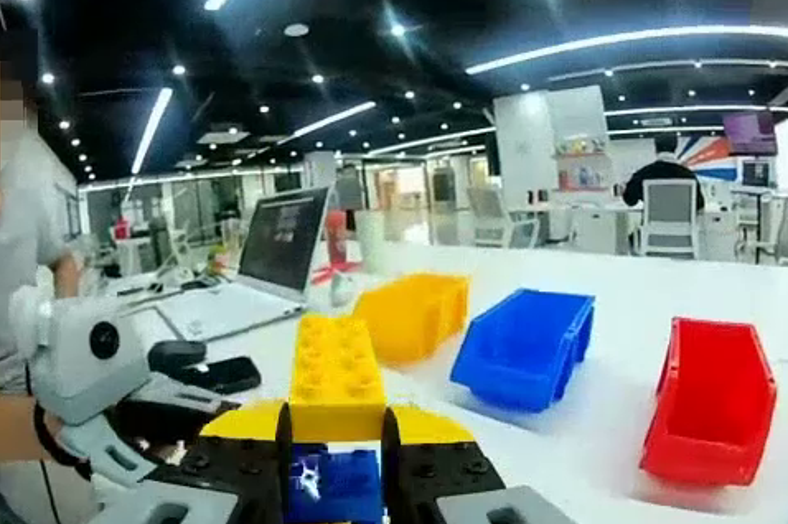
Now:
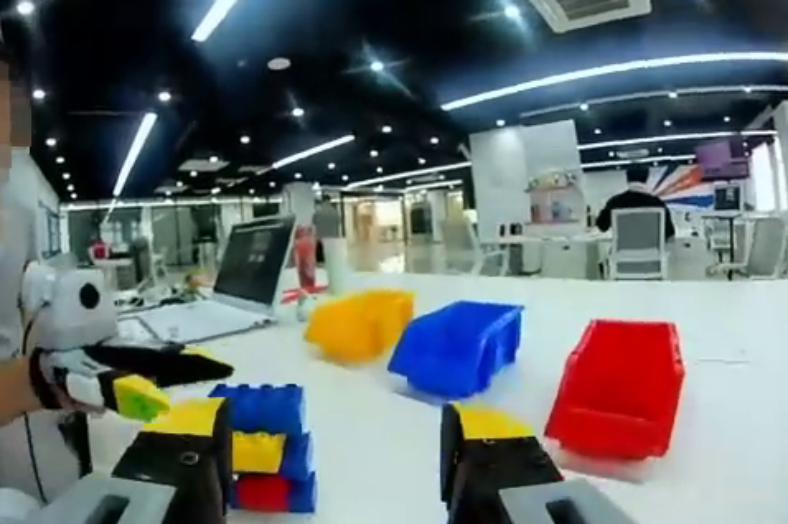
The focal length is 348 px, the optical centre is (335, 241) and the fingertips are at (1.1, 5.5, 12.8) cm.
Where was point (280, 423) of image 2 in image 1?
[351, 510]
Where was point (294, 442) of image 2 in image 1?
out of view
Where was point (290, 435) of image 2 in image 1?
[361, 521]
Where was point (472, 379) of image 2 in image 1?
[549, 392]
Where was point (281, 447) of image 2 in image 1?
out of view
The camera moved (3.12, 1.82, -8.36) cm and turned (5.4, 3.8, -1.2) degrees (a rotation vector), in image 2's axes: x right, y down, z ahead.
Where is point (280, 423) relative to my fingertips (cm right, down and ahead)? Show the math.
In image 1: (351, 510)
Lens distortion: too large to triangulate
Estimated depth ≈ 18.8 cm
Right of the camera ≈ -3.4 cm
Down from the camera ≈ 11.0 cm
From the fingertips = (right, down, depth) - fingertips = (-3.4, 11.0, 18.8) - (1.1, 5.5, 12.8) = (-4.5, 5.5, 6.0) cm
Is that point where the fingertips would close? no
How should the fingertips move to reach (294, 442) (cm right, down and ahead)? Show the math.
In image 1: out of view, so can't triangulate
Estimated depth ≈ 18.7 cm
Right of the camera ≈ -2.6 cm
Down from the camera ≈ 12.3 cm
From the fingertips = (right, down, depth) - fingertips = (-2.6, 12.3, 18.7) - (1.1, 5.5, 12.8) = (-3.7, 6.8, 5.9) cm
Is that point where the fingertips would close? no
